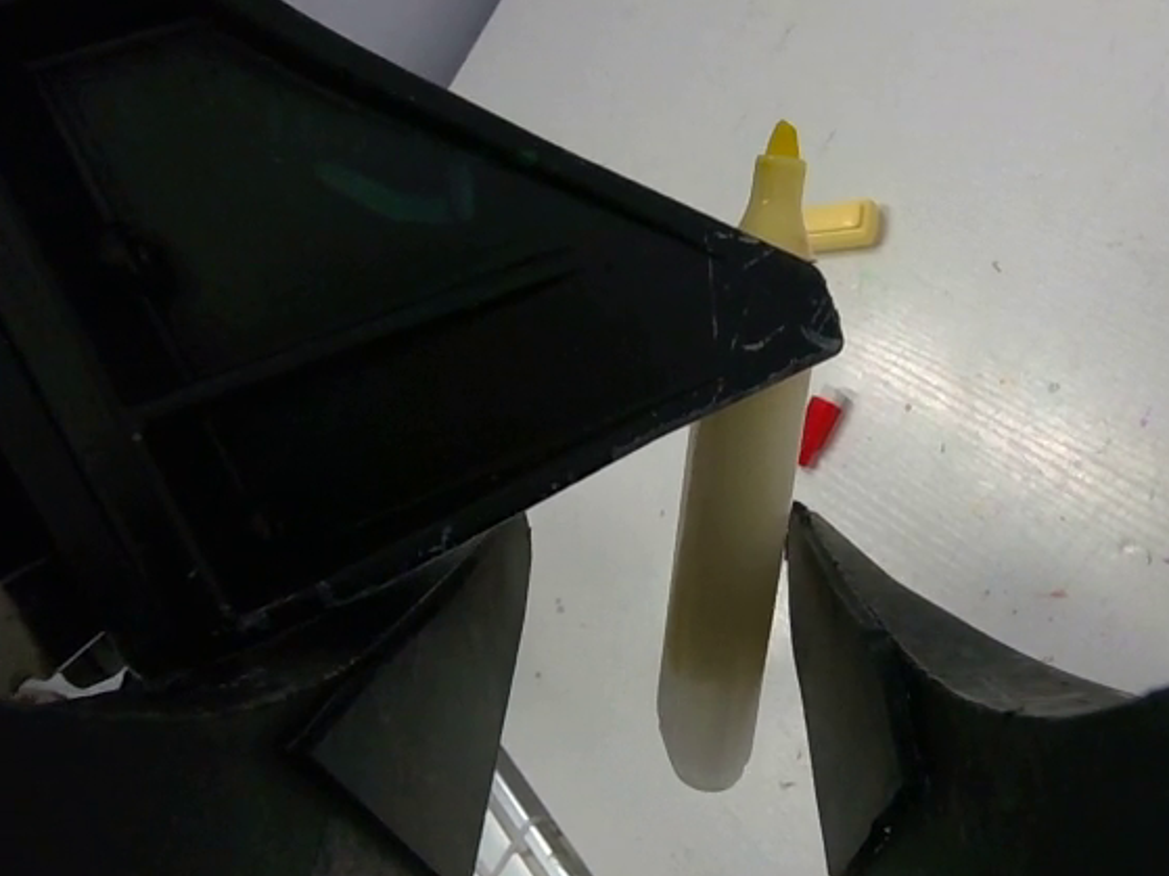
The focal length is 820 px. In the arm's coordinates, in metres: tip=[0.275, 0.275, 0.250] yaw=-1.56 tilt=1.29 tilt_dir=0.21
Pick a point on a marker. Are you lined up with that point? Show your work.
Marker: pixel (730, 557)
Where the gripper would land if lowered vertically: (653, 528)
Offset right in the picture ≈ 0.023 m
Offset up in the picture ≈ -0.009 m
Picture right, in the arm's axes = (cos(yaw), sin(yaw)) = (cos(-1.56), sin(-1.56)) = (0.011, -1.000)
Picture up, in the arm's axes = (-sin(yaw), cos(yaw)) = (1.000, 0.011)
Move = offset right * picture right + offset up * picture up = 0.023 * (0.011, -1.000) + (-0.009) * (1.000, 0.011) = (-0.009, -0.023) m
New position = tip + move = (0.275, 0.275) + (-0.009, -0.023) = (0.266, 0.252) m
Length of the move = sqrt((-0.009)^2 + (-0.023)^2) = 0.025 m
Lined up (within 0.02 m)? 0.025 >= 0.02, so no
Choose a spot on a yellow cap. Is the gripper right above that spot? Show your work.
Yellow cap: pixel (845, 226)
Where the gripper would land if lowered vertically: (653, 528)
Offset right in the picture ≈ -0.046 m (as if seen from straight overhead; perspective puts the point's pixel right of the landing spot)
Offset up in the picture ≈ 0.200 m
Picture right, in the arm's axes = (cos(yaw), sin(yaw)) = (cos(-1.56), sin(-1.56)) = (0.011, -1.000)
Picture up, in the arm's axes = (-sin(yaw), cos(yaw)) = (1.000, 0.011)
Move = offset right * picture right + offset up * picture up = -0.046 * (0.011, -1.000) + 0.200 * (1.000, 0.011) = (0.199, 0.048) m
New position = tip + move = (0.275, 0.275) + (0.199, 0.048) = (0.474, 0.323) m
Length of the move = sqrt(0.199^2 + 0.048^2) = 0.205 m
Lined up (within 0.02 m)? 0.205 >= 0.02, so no
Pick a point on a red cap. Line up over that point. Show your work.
Red cap: pixel (824, 427)
Where the gripper would land if lowered vertically: (653, 528)
Offset right in the picture ≈ -0.069 m (as if seen from straight overhead; perspective puts the point's pixel right of the landing spot)
Offset up in the picture ≈ 0.102 m
Picture right, in the arm's axes = (cos(yaw), sin(yaw)) = (cos(-1.56), sin(-1.56)) = (0.011, -1.000)
Picture up, in the arm's axes = (-sin(yaw), cos(yaw)) = (1.000, 0.011)
Move = offset right * picture right + offset up * picture up = -0.069 * (0.011, -1.000) + 0.102 * (1.000, 0.011) = (0.101, 0.070) m
New position = tip + move = (0.275, 0.275) + (0.101, 0.070) = (0.376, 0.345) m
Length of the move = sqrt(0.101^2 + 0.070^2) = 0.123 m
Lined up already (within 0.02 m)? 0.123 >= 0.02, so no
